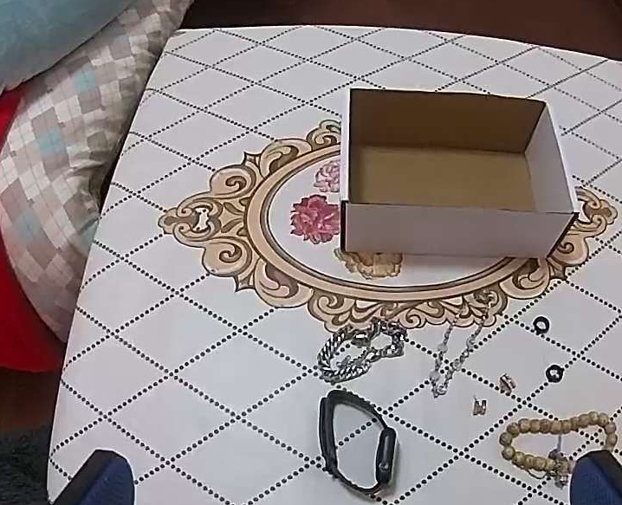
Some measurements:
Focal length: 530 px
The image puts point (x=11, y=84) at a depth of 46.7 cm.
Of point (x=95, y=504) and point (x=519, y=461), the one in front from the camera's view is point (x=95, y=504).
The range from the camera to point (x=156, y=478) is 34.7 cm.
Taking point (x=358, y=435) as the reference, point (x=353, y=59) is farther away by 18.8 cm.
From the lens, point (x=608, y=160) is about 47.0 cm away.
